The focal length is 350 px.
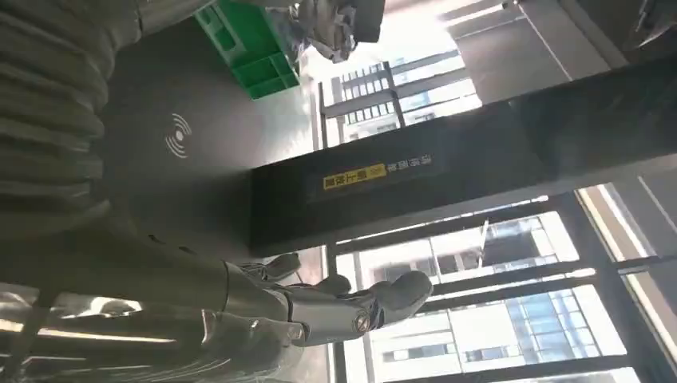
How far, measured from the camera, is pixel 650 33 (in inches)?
32.75

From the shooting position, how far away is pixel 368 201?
41.2 cm

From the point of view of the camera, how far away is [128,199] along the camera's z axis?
260mm
